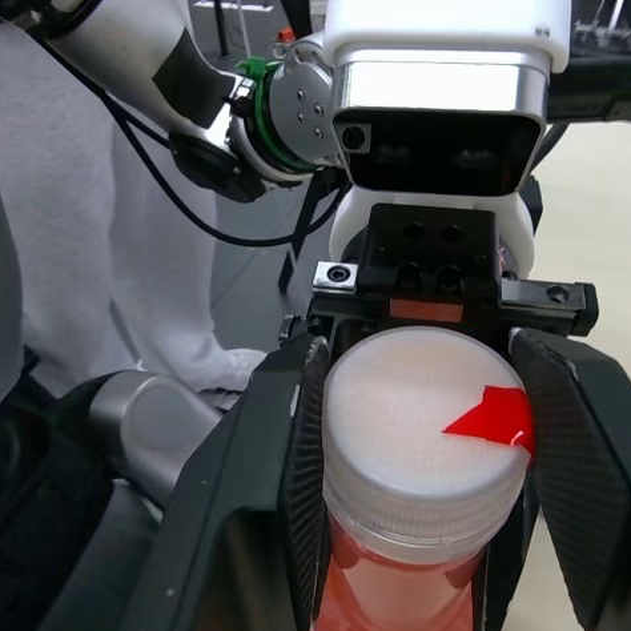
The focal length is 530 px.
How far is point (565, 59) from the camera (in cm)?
9.8
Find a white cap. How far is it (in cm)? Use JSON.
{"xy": [422, 495], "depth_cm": 7.8}
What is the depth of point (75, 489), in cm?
37.5
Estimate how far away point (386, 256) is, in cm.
12.6
